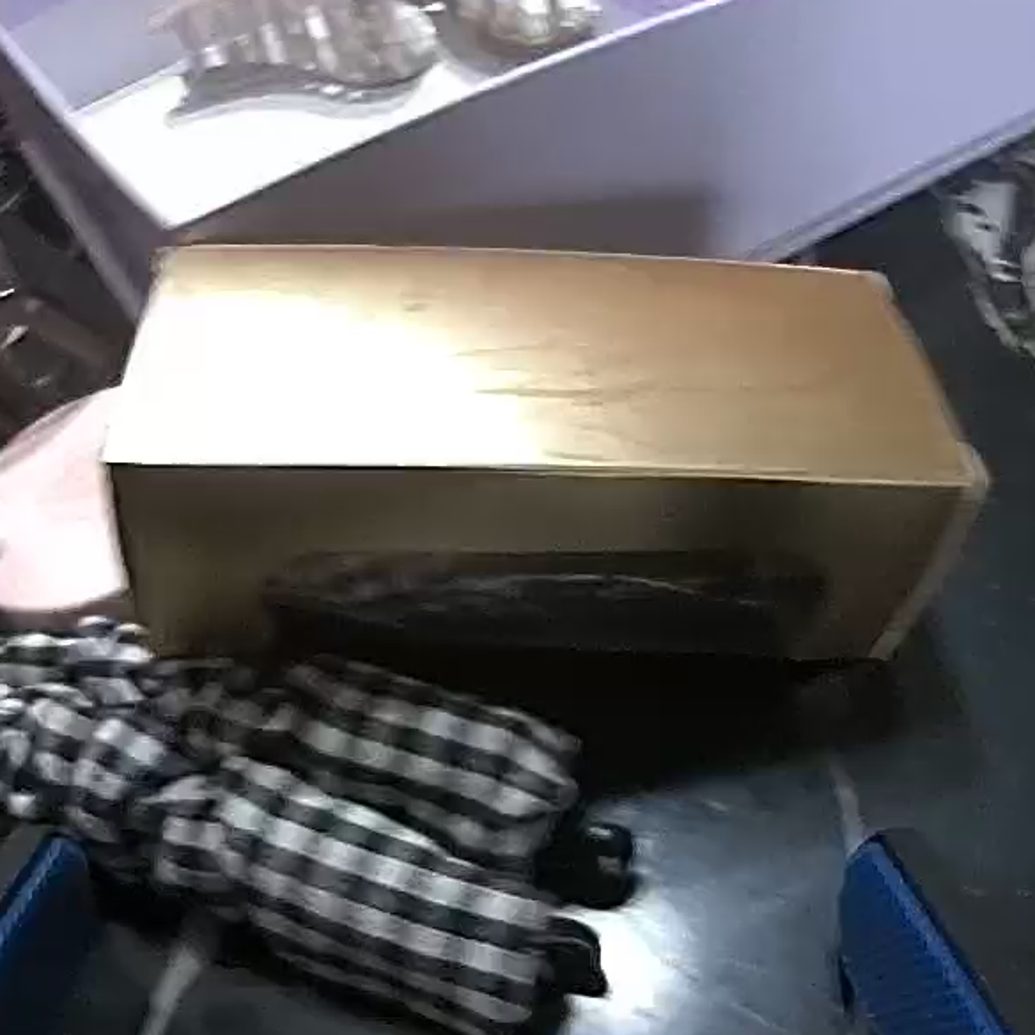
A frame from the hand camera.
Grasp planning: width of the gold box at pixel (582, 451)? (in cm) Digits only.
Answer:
5.0
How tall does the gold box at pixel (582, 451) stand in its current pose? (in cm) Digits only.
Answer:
5.8
